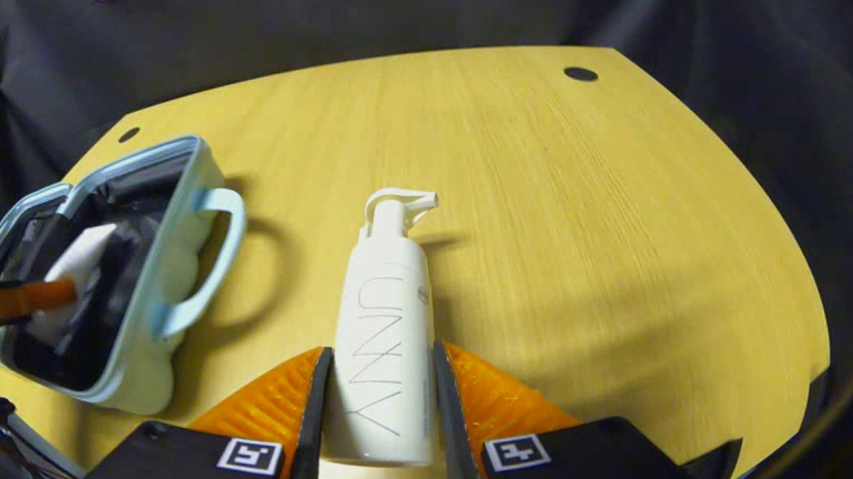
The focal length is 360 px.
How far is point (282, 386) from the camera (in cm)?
10.7
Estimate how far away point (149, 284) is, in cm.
22.8
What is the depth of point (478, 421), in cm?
8.3
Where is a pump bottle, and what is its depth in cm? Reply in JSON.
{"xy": [381, 403], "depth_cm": 11.0}
